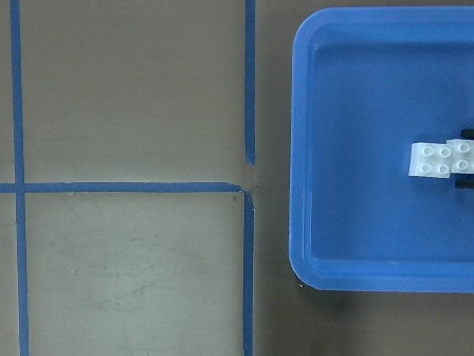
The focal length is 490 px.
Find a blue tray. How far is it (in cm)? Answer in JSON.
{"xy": [388, 79], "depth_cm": 48.7}
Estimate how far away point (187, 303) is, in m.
0.520
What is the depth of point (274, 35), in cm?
49.2
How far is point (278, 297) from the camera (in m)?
0.513
